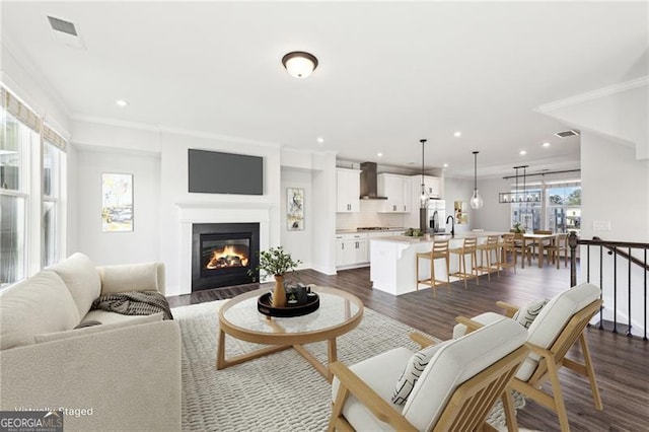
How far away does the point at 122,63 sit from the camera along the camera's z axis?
101 inches

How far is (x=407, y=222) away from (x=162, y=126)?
6640 millimetres

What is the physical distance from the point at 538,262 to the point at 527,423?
21.8 feet

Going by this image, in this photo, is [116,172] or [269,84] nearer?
[269,84]

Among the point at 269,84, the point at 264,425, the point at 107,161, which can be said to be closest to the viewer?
the point at 264,425

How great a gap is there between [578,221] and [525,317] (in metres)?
8.94

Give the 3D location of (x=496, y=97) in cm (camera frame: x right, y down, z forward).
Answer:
(205, -141, 332)

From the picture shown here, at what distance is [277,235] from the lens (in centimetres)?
559

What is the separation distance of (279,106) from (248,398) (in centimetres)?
318

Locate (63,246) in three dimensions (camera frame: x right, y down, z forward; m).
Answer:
(-3.53, 0.42, 3.76)

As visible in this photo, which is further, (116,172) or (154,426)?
(116,172)

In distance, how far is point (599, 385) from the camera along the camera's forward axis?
2156mm

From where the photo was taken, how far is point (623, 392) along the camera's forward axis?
2061mm

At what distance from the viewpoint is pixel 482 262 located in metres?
5.99

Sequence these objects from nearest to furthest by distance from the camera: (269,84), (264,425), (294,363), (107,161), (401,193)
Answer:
(264,425) < (294,363) < (269,84) < (107,161) < (401,193)

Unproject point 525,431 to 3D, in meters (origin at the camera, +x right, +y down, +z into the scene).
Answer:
(1.23, 1.32, 1.70)

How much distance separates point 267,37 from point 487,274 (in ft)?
20.3

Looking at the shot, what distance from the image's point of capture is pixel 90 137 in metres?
4.07

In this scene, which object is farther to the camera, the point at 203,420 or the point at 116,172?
the point at 116,172

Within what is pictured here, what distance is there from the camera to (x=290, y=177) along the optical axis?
655 cm

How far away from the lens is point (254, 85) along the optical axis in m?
3.02

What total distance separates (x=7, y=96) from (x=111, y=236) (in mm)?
2874

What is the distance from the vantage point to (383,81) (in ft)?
9.56
